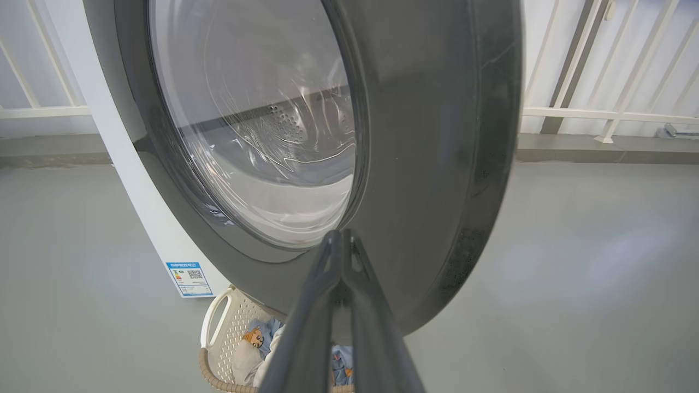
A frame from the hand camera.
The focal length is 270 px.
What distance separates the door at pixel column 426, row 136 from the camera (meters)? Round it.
Approximately 0.12 meters
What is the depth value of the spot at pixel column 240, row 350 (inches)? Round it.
Approximately 18 inches
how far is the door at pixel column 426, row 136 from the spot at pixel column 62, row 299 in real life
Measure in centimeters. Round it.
Approximately 89 centimeters
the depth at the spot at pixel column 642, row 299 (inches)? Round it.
Approximately 25 inches
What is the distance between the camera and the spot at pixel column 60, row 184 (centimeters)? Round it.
Approximately 104 centimeters
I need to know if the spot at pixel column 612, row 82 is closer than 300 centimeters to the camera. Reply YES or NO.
YES
